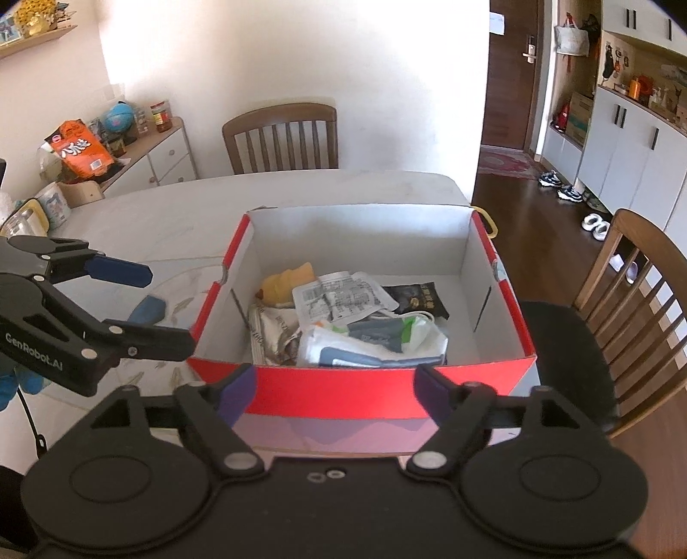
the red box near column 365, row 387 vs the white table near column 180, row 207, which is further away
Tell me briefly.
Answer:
The white table, I'd say.
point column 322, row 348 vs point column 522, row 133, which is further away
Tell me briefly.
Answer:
Point column 522, row 133, I'd say.
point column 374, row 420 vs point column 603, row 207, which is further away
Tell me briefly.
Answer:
Point column 603, row 207, I'd say.
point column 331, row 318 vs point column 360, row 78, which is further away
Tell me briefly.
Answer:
Point column 360, row 78, I'd say.
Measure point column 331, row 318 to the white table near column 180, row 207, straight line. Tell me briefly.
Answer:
Just about 497 millimetres.
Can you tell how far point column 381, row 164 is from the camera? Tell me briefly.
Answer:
It's about 1265 millimetres away.
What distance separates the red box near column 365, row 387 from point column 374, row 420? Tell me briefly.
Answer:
Estimated: 82 millimetres.
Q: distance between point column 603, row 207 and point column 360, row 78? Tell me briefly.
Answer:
About 1955 millimetres apart.
